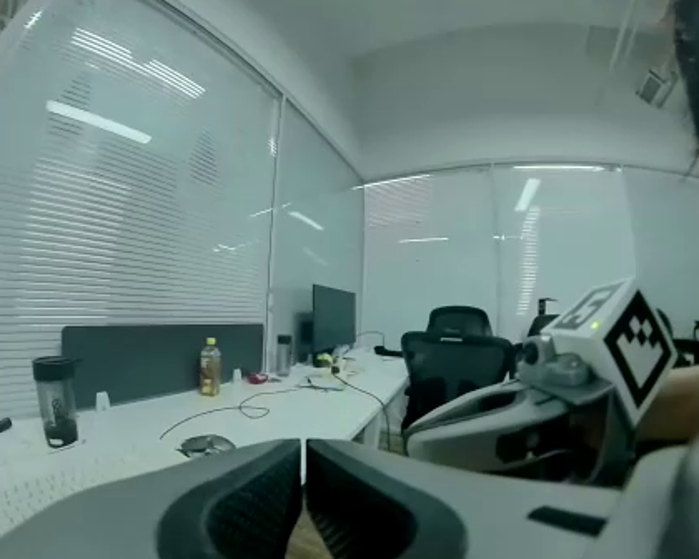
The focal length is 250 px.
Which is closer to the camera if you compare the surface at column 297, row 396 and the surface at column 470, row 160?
For the surface at column 297, row 396 versus the surface at column 470, row 160, closer to the camera is the surface at column 297, row 396.
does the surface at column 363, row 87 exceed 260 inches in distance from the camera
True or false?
False
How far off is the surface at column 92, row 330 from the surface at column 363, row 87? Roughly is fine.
The surface at column 363, row 87 and the surface at column 92, row 330 sit about 132 inches from each other.
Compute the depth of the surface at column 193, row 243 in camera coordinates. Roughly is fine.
Relative to the camera, the surface at column 193, row 243 sits at a depth of 33 inches.
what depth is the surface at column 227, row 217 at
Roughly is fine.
Measured from the camera, the surface at column 227, row 217 is 39 inches away.
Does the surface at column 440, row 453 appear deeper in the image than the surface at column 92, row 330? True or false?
False
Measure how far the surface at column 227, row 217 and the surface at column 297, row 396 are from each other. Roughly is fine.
As the crow flies, the surface at column 227, row 217 to the surface at column 297, row 396 is 32 inches.
